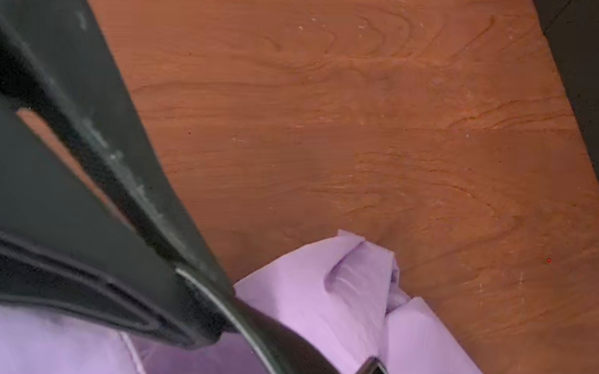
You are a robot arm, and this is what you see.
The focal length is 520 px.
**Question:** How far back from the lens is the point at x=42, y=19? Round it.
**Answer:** Around 10 centimetres.

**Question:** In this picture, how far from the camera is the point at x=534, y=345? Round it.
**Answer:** Around 36 centimetres.

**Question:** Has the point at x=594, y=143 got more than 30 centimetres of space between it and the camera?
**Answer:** Yes.

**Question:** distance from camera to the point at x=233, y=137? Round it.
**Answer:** Around 38 centimetres.

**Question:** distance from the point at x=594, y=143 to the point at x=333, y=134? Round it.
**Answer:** Around 22 centimetres.

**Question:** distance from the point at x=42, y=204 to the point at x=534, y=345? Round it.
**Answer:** Around 35 centimetres.

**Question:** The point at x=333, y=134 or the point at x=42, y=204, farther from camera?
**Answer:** The point at x=333, y=134.

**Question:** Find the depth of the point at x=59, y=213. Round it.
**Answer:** Around 10 centimetres.

